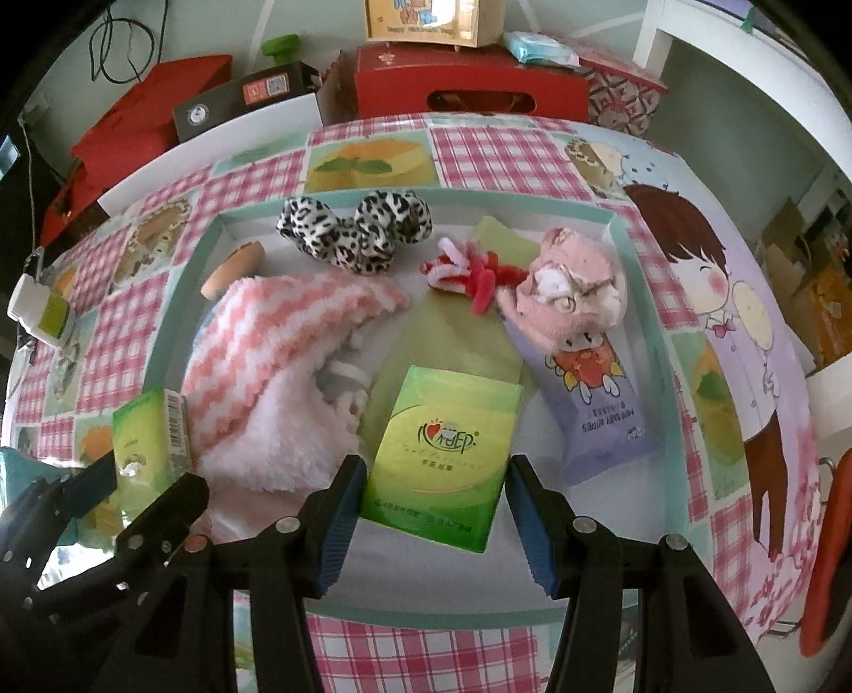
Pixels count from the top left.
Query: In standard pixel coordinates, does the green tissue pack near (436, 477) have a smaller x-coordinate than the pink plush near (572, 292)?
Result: yes
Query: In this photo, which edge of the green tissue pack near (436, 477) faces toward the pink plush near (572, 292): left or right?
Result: right
